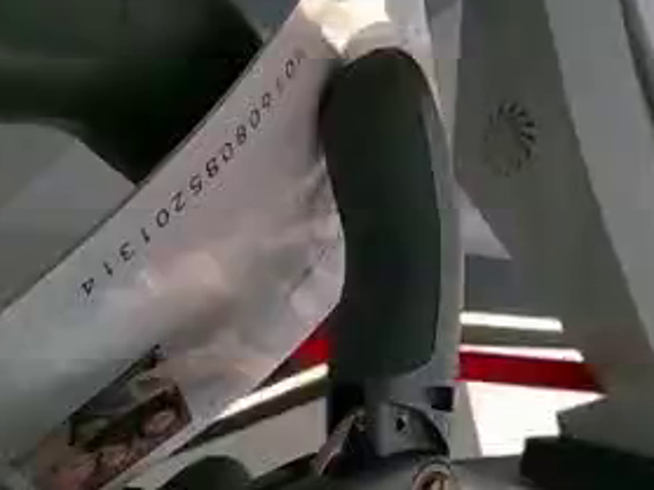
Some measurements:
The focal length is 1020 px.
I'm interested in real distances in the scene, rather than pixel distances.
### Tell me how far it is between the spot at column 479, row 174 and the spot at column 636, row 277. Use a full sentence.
The distance separating the spot at column 479, row 174 and the spot at column 636, row 277 is roughly 0.9 ft.

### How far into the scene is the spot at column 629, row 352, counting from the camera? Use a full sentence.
The distance from the camera to the spot at column 629, row 352 comes out to 3.8 ft.

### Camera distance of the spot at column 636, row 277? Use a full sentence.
The z-distance from the camera to the spot at column 636, row 277 is 3.9 ft.

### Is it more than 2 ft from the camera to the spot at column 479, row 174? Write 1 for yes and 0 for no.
1

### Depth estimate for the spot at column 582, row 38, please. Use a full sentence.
The depth of the spot at column 582, row 38 is 4.4 ft.

